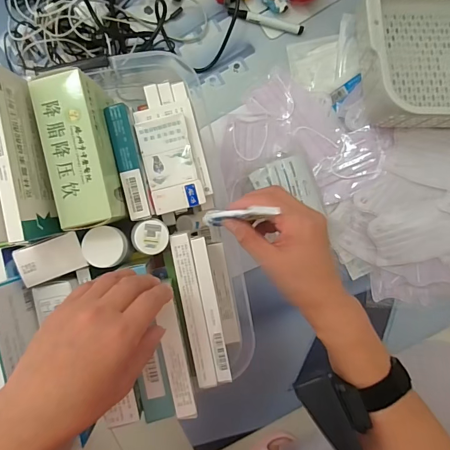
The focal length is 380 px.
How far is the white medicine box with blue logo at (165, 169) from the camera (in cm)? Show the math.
Edge pixels: (161, 116), (183, 209)
True size across the view ≈ 10.5 cm
Size in pixels = √((183 - 161)² + (209 - 116)²) = 96 px
Distance = focal length · true size / size in pixels = 380 · 10.5 / 96 = 41.6 cm
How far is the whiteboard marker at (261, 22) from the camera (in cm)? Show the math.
Edge pixels: (226, 10), (303, 31)
True size across the view ≈ 13.3 cm
Size in pixels = √((303 - 226)² + (31 - 10)²) = 80 px
Distance = focal length · true size / size in pixels = 380 · 13.3 / 80 = 63.2 cm
